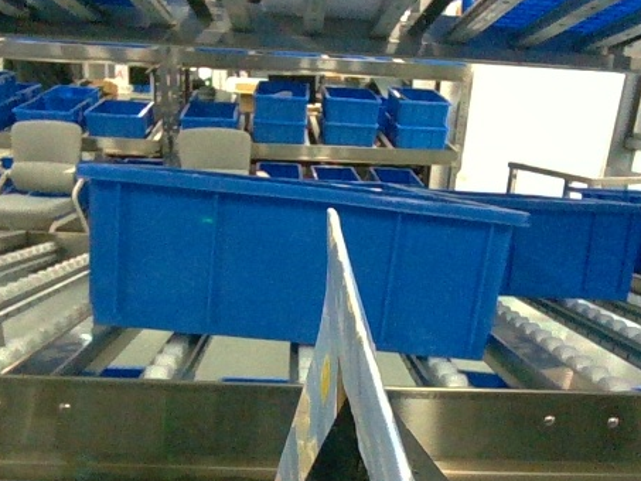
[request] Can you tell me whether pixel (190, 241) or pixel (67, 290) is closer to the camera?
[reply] pixel (190, 241)
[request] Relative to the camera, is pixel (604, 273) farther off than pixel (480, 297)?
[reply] yep
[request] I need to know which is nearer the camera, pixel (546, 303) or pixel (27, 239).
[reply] pixel (546, 303)
